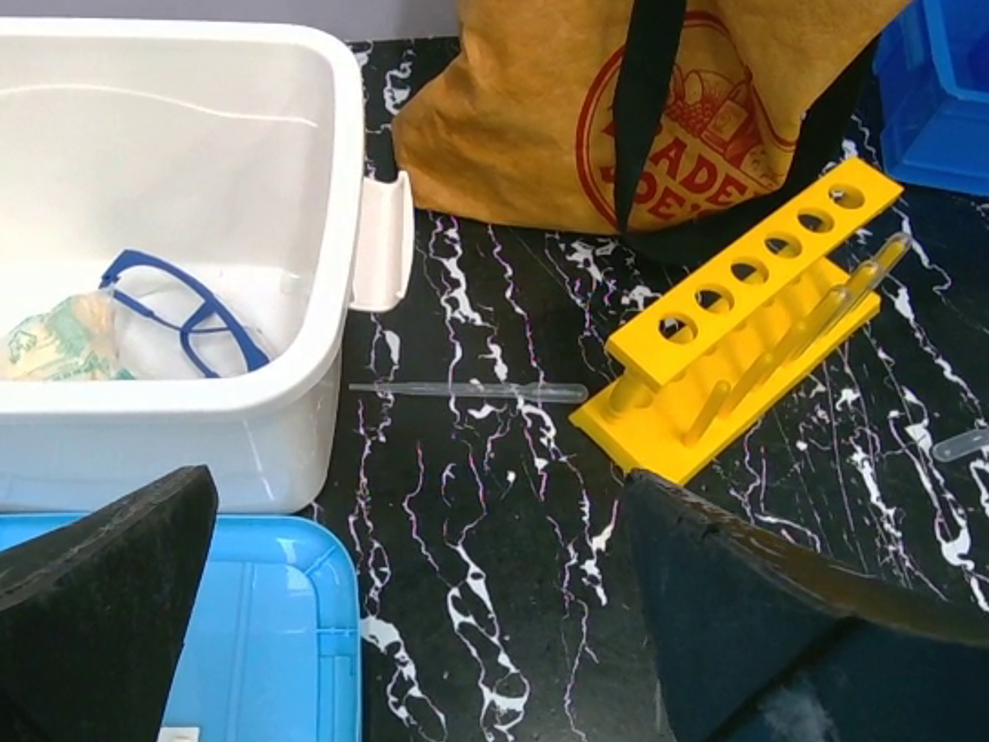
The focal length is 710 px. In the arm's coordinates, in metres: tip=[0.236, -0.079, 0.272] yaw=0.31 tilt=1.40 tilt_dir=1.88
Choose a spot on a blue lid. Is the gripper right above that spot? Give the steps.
Blue lid: pixel (266, 684)
Spot straight below the gripper: (413, 683)
Gap right in the picture ≈ -0.077 m
Gap up in the picture ≈ -0.002 m
Picture right, in the arm's axes = (cos(yaw), sin(yaw)) = (cos(0.31), sin(0.31)) = (0.952, 0.305)
Picture up, in the arm's axes = (-sin(yaw), cos(yaw)) = (-0.305, 0.952)
Move = gap right × picture right + gap up × picture up = -0.077 × (0.952, 0.305) + (-0.002) × (-0.305, 0.952) = (-0.073, -0.025) m
New position = tip + move = (0.236, -0.079) + (-0.073, -0.025) = (0.163, -0.104) m
Distance to move = √((-0.073)² + (-0.025)²) = 0.077 m
Lined up (within 0.02 m)? 0.077 ≥ 0.02, so no
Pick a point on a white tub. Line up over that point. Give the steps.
White tub: pixel (15, 150)
Spot straight below the gripper: (413, 683)
Gap right in the picture ≈ -0.243 m
Gap up in the picture ≈ 0.280 m
Picture right, in the arm's axes = (cos(yaw), sin(yaw)) = (cos(0.31), sin(0.31)) = (0.952, 0.305)
Picture up, in the arm's axes = (-sin(yaw), cos(yaw)) = (-0.305, 0.952)
Move = gap right × picture right + gap up × picture up = -0.243 × (0.952, 0.305) + 0.280 × (-0.305, 0.952) = (-0.317, 0.192) m
New position = tip + move = (0.236, -0.079) + (-0.317, 0.192) = (-0.081, 0.113) m
Distance to move = √((-0.317)² + 0.192²) = 0.371 m
Lined up to begin with (within 0.02 m)? 0.371 ≥ 0.02, so no
